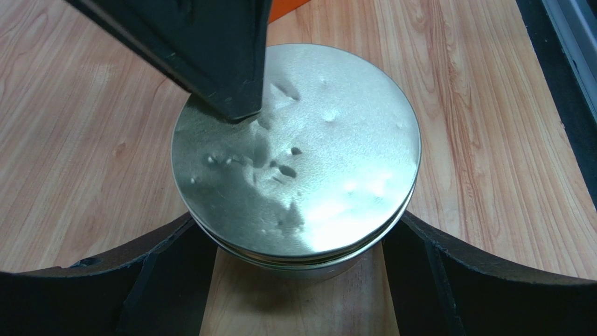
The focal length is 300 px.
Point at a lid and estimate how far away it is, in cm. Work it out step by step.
Pixel: (295, 178)
Endpoints: (195, 219), (400, 90)
Size in pixels = sqrt((400 - 195)^2 + (219 - 90)^2) = 242 px
Real size ≈ 7.8 cm
Depth = focal length * real size / size in pixels = 300 * 7.8 / 242 = 9.7 cm
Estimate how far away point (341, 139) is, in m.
0.096
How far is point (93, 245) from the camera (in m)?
0.152
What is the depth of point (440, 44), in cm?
21.0
